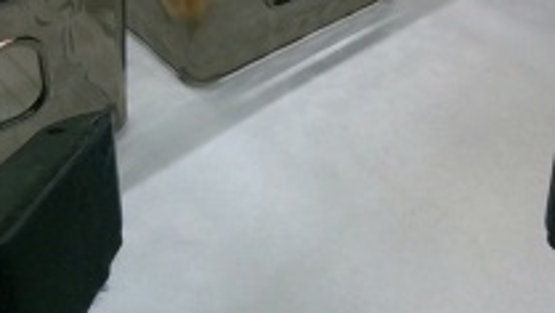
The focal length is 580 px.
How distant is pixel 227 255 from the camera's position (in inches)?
7.80

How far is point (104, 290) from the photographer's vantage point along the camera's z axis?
18.4 cm

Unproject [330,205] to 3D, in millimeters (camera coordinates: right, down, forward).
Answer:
(20, 18, 219)

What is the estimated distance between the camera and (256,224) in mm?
209

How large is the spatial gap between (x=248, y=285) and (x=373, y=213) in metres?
0.057

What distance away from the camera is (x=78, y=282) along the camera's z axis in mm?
85

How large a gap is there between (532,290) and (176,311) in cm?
12.4

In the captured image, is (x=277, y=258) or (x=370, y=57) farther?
(x=370, y=57)

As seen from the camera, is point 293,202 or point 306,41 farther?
point 306,41

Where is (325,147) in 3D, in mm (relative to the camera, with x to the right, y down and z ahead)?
(20, -4, 239)

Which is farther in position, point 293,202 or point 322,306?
point 293,202

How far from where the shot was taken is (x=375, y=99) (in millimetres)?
265

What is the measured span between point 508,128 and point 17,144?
0.207 metres

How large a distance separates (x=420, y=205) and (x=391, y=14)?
0.133 metres

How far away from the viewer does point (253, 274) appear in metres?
0.195

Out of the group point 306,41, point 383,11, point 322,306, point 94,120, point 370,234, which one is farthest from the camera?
point 383,11

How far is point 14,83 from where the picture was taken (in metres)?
0.230

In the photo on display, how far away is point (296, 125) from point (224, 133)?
31 millimetres

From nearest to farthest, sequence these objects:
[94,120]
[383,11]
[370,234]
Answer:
[94,120] < [370,234] < [383,11]

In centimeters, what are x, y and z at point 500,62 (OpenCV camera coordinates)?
(11.9, -5.0, 30.1)

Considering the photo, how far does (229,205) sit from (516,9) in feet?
0.769

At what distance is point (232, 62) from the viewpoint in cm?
25.2

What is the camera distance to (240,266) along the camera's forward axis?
197 millimetres
